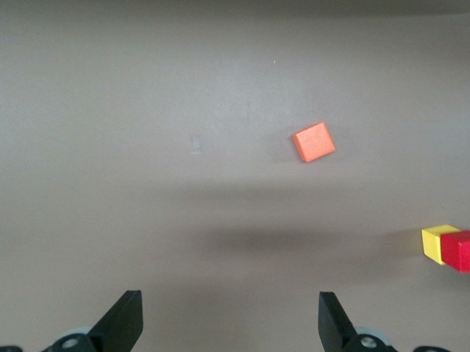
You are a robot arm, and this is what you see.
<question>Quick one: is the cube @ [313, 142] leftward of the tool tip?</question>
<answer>no</answer>
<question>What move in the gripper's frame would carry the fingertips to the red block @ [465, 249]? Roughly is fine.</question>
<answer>right: 339 mm; down: 62 mm; forward: 287 mm</answer>
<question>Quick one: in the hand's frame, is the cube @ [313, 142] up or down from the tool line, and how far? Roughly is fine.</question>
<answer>up: 102 mm</answer>
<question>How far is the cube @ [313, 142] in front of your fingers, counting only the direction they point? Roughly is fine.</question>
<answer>322 mm</answer>
